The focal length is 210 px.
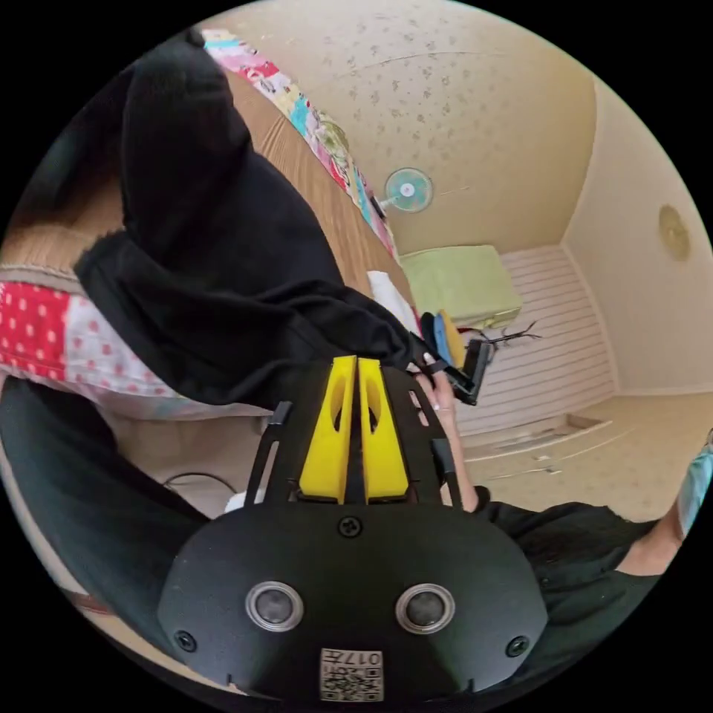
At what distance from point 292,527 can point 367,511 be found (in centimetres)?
2.1

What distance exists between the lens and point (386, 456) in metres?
0.07

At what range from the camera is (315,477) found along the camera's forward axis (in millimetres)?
64

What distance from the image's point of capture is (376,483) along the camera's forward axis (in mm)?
64

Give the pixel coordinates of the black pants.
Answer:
(223, 282)

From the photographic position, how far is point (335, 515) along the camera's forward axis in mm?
48

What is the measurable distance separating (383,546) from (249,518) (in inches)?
1.47

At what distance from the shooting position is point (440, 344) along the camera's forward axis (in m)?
0.87

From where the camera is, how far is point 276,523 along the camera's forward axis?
0.04 m

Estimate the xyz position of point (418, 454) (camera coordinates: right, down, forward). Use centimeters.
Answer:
(2.1, 3.4, 7.2)

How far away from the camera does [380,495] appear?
0.06 m

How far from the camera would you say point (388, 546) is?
1.63 inches

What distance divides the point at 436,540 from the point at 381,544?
1.5 centimetres

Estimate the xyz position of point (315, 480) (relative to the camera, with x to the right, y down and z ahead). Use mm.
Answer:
(-16, 39, 63)
